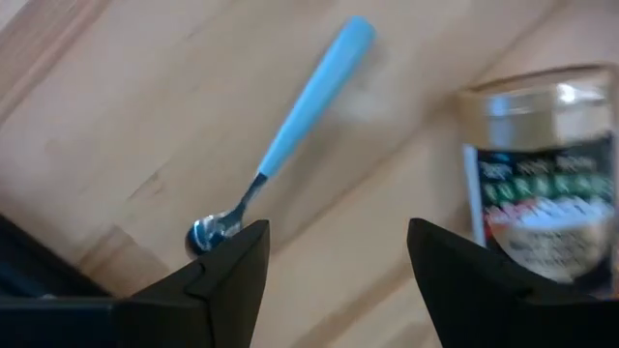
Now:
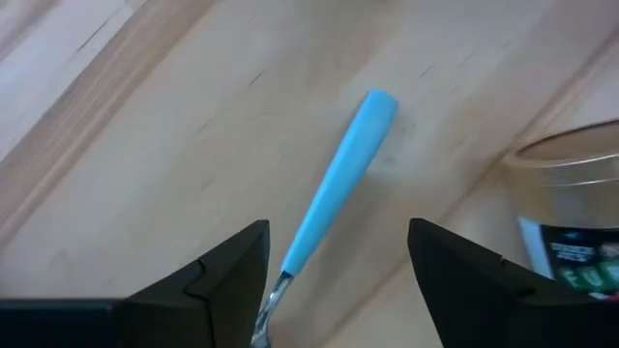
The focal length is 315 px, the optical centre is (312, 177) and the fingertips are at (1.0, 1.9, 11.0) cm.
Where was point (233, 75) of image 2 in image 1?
out of view
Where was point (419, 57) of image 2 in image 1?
out of view
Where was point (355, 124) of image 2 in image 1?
[333, 46]
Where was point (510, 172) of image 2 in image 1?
[460, 104]
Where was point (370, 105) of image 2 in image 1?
[350, 31]
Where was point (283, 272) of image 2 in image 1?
[259, 173]
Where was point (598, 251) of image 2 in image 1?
[515, 170]
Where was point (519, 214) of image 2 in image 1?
[463, 141]
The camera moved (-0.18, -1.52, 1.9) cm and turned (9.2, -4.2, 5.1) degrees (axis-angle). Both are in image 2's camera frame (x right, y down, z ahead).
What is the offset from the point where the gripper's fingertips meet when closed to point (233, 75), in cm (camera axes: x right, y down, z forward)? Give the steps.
In image 1: out of view, so can't triangulate
Depth ~ 13.7 cm
Right of the camera = (x - centre x) * depth / focal length = (233 - 312) * 13.7 / 315 = -3.4 cm
Down from the camera = (y - centre y) * depth / focal length = (75 - 177) * 13.7 / 315 = -4.4 cm
Offset = (right, down, depth) - fingertips = (-3.4, -4.4, 13.7) - (1.0, 1.9, 11.0) = (-4.4, -6.3, 2.7) cm
Between the fingers? no
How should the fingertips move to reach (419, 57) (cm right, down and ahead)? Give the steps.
In image 1: out of view, so can't triangulate
Depth ~ 14.0 cm
Right of the camera = (x - centre x) * depth / focal length = (419 - 312) * 14.0 / 315 = 4.8 cm
Down from the camera = (y - centre y) * depth / focal length = (57 - 177) * 14.0 / 315 = -5.3 cm
Offset = (right, down, depth) - fingertips = (4.8, -5.3, 14.0) - (1.0, 1.9, 11.0) = (3.8, -7.2, 3.0) cm
Between the fingers? no
